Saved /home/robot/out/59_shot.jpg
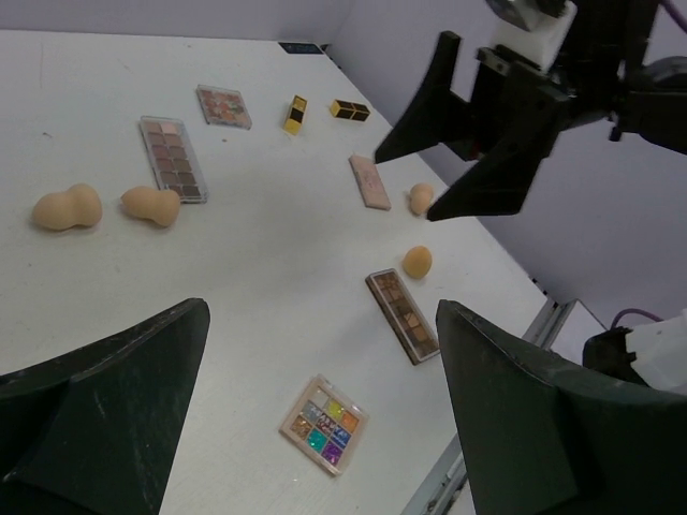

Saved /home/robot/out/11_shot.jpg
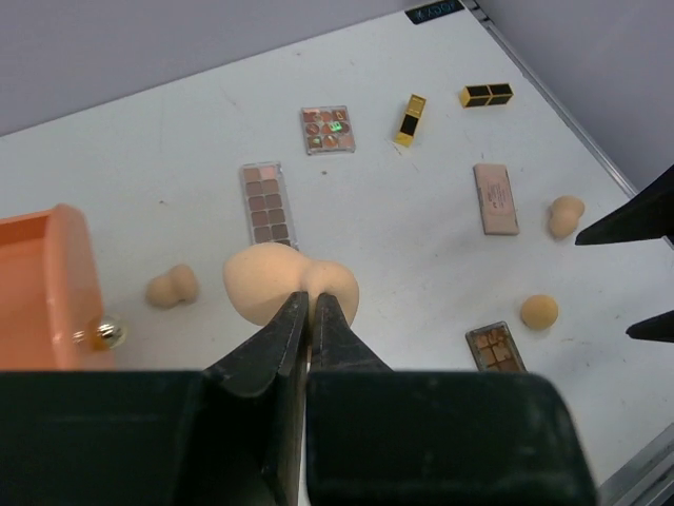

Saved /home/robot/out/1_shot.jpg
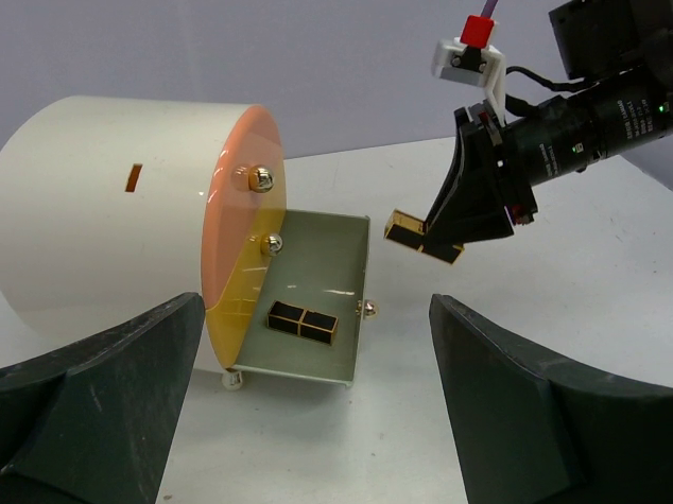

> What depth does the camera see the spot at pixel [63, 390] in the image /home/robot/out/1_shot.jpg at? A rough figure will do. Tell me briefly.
Approximately 0.07 m.
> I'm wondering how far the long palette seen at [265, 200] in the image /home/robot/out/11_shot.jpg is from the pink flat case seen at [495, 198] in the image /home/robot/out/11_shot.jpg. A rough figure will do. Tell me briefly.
Roughly 0.31 m in a straight line.
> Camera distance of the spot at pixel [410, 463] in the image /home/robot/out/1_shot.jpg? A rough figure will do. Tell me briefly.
It's about 0.38 m away.
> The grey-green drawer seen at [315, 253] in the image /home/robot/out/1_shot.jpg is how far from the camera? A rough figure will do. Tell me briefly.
Estimated at 0.49 m.
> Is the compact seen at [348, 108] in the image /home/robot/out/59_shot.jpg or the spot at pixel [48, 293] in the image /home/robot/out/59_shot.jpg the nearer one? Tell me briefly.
The spot at pixel [48, 293] in the image /home/robot/out/59_shot.jpg is closer to the camera.
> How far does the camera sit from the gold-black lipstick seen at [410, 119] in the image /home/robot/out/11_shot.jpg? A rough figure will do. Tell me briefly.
The camera is 0.57 m from the gold-black lipstick seen at [410, 119] in the image /home/robot/out/11_shot.jpg.
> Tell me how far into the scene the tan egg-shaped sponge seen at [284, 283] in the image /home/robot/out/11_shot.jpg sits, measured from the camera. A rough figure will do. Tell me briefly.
Close to 0.15 m.
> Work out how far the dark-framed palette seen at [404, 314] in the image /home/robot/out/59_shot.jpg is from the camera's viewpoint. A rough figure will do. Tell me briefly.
I'd estimate 0.55 m.
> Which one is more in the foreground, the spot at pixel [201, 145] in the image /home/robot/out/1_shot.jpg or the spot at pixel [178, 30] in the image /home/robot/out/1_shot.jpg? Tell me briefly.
Pretty sure it's the spot at pixel [201, 145] in the image /home/robot/out/1_shot.jpg.
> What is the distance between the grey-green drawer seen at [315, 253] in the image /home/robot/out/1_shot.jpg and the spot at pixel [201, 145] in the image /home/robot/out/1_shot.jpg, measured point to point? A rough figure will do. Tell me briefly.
I'd say 0.22 m.
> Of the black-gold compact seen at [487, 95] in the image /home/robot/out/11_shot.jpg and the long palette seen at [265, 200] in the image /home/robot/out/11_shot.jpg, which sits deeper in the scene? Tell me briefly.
Farther: the black-gold compact
